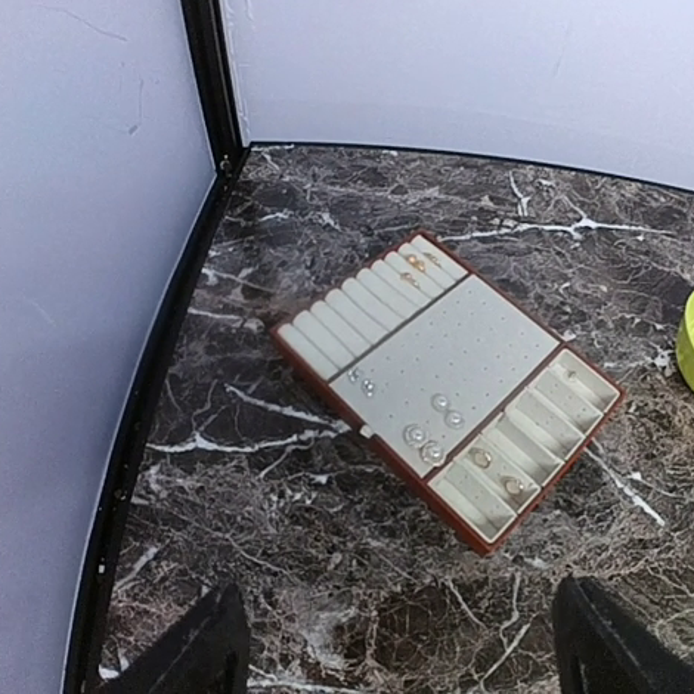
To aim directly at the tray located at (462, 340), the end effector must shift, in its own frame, down.
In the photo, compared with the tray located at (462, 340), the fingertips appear lower.
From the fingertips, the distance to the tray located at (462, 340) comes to 27.5 cm.
